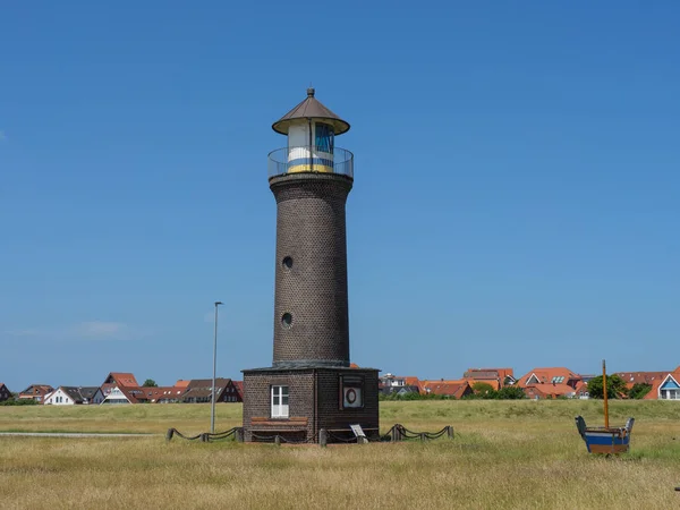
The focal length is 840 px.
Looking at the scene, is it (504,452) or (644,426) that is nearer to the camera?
(504,452)

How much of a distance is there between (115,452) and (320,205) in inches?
520

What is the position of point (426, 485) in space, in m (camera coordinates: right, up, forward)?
(2.17, -5.78, 21.11)

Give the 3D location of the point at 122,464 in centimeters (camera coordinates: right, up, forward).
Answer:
(-703, -677, 2728)

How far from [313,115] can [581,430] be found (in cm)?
1704

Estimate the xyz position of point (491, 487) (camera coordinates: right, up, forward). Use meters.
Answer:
(3.70, -5.69, 20.58)

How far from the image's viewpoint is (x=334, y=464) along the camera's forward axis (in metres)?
26.6

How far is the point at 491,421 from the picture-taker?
66000 mm

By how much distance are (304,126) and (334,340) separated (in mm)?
9503

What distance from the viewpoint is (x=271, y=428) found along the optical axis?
35.1 metres

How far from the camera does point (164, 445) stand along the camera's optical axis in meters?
33.9

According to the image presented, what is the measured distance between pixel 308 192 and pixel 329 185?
936 mm

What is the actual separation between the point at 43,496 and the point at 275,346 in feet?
58.8

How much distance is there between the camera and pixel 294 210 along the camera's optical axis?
121ft

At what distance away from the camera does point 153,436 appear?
1697 inches

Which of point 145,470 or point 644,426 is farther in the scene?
point 644,426

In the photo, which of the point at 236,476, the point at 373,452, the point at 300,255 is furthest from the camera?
the point at 300,255

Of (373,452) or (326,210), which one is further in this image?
(326,210)

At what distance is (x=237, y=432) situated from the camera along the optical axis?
36469 millimetres

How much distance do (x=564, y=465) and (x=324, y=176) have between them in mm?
16224

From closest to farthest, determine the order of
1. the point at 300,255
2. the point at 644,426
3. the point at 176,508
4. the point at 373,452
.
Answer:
the point at 176,508 < the point at 373,452 < the point at 300,255 < the point at 644,426

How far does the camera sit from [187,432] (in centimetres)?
5078

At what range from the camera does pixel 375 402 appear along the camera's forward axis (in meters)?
37.0
